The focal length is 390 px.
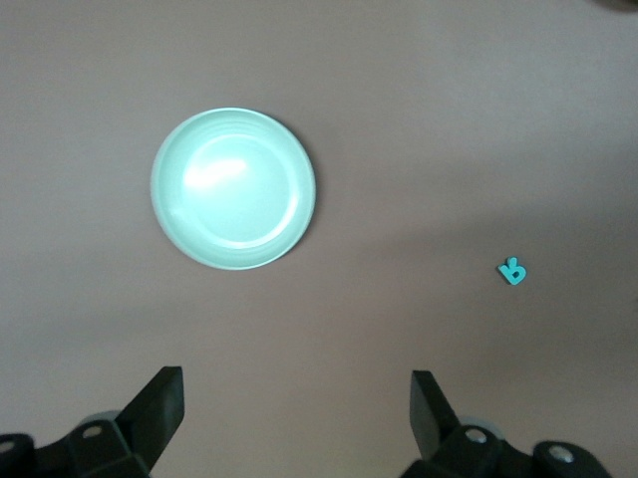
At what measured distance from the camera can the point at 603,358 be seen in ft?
1.820

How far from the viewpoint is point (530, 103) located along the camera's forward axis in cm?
48.4

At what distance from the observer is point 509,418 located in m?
0.572

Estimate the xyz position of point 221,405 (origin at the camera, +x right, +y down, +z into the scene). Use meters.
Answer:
(-0.148, 0.240, 0.566)

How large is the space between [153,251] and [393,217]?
1.068ft

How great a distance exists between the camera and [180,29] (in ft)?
1.523

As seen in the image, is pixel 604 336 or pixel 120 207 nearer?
pixel 120 207

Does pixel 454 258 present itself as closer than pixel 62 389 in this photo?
Yes

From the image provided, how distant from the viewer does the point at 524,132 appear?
0.491m

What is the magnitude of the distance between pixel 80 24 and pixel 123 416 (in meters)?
0.524

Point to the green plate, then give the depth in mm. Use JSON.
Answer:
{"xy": [234, 190], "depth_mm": 499}

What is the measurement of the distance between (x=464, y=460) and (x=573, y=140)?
527mm

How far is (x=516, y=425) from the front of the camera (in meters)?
0.575

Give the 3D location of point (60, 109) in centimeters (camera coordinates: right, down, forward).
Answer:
(-33.0, -16.9, 48.2)

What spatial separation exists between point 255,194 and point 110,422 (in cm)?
40.7

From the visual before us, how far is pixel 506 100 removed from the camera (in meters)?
0.483

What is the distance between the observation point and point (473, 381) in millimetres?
560
